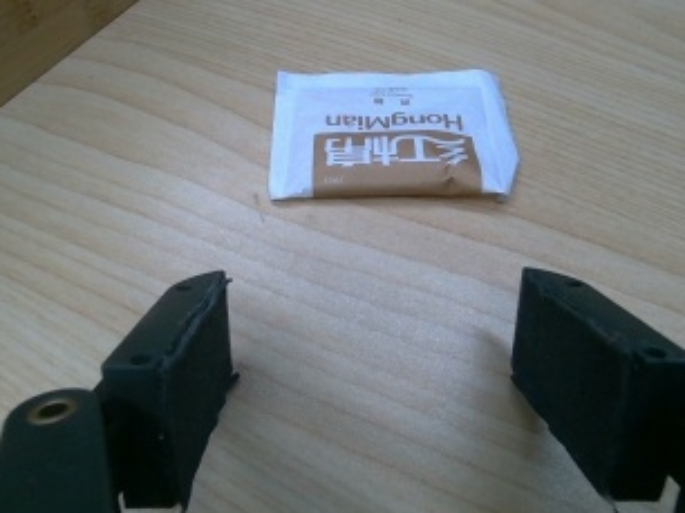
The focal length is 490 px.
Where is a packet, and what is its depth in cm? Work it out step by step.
Location: (381, 135)
Edges: (273, 135), (508, 133)
Apparent size = √((508 - 273)² + (135 - 133)²) = 235 px
True size ≈ 6.7 cm
Distance from the camera = focal length · true size / apparent size = 490 · 6.7 / 235 = 14.0 cm
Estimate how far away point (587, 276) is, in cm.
11.9
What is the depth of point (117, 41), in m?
0.17
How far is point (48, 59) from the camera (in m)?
0.15
